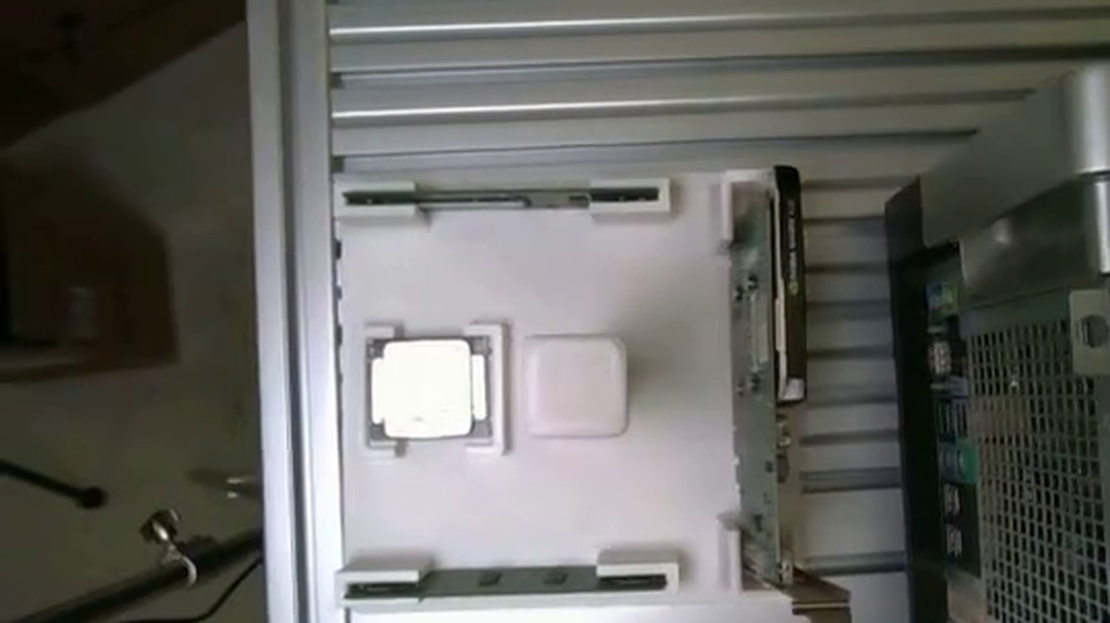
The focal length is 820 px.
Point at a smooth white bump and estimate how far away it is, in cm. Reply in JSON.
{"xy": [572, 386], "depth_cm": 22.7}
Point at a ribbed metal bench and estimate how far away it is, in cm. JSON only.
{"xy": [619, 21], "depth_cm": 38.7}
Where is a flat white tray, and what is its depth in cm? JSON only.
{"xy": [537, 516], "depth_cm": 36.6}
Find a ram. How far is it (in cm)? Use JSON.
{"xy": [496, 582], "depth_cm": 35.1}
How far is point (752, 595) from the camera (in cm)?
33.1
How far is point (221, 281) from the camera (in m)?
1.23
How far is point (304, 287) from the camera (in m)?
0.38
